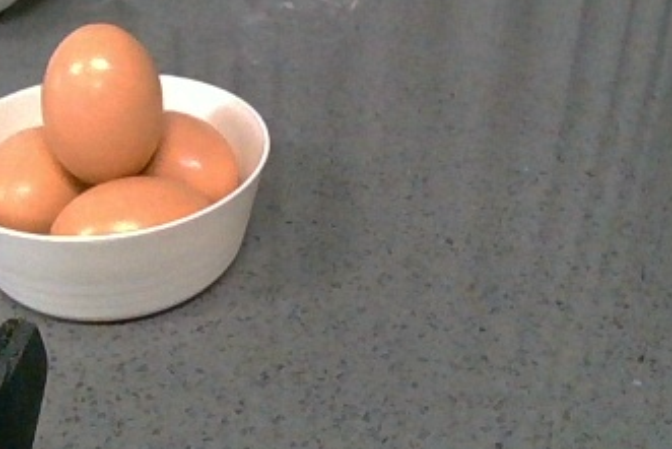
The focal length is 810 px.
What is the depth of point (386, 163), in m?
0.380
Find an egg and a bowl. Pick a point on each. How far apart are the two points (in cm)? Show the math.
Egg: at (100, 92), depth ≈ 27.2 cm
Bowl: at (126, 275), depth ≈ 25.9 cm
Difference across the image ≈ 6.1 cm
Depth difference = 27.2 - 25.9 = 1.3 cm
Distance = sqrt(difference across the image^2 + depth difference^2) = sqrt(6.1^2 + 1.3^2) = 6.2 cm
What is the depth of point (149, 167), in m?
0.303
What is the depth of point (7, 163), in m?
0.294
